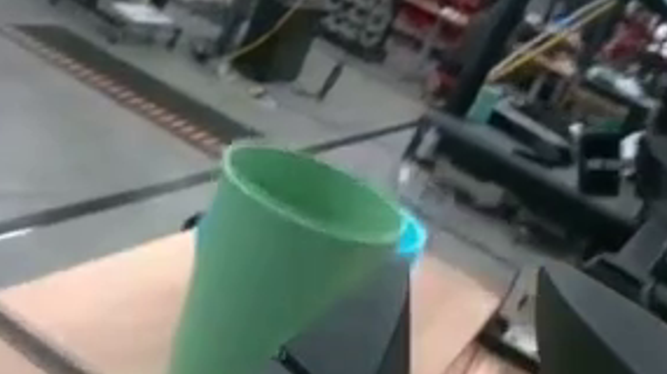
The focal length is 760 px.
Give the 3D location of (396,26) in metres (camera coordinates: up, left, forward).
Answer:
(1.015, -0.410, 4.752)

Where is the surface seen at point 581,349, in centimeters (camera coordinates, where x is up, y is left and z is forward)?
(-1.8, -2.8, 8.3)

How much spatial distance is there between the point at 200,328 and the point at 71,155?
100.92 inches

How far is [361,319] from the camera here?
3.38 inches

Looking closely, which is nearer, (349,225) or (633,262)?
(349,225)

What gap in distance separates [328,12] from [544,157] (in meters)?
3.700

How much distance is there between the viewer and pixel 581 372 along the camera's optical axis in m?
0.084

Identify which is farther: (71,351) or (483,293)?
(483,293)

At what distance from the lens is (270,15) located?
4.623 m

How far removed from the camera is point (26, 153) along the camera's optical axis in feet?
8.691

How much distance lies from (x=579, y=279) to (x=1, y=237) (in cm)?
225.6

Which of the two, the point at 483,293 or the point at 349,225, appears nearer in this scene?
the point at 349,225

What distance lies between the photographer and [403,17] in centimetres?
473.3

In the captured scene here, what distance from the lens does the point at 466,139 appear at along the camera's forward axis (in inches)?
49.85

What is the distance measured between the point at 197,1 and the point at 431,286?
4501mm

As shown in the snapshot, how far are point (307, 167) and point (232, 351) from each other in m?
0.092

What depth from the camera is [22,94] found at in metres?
3.055

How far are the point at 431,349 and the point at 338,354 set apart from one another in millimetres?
461

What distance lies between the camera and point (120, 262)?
0.481m

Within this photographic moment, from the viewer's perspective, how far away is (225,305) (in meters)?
0.326

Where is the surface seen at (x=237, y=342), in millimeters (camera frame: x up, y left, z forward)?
(-66, 40, 331)
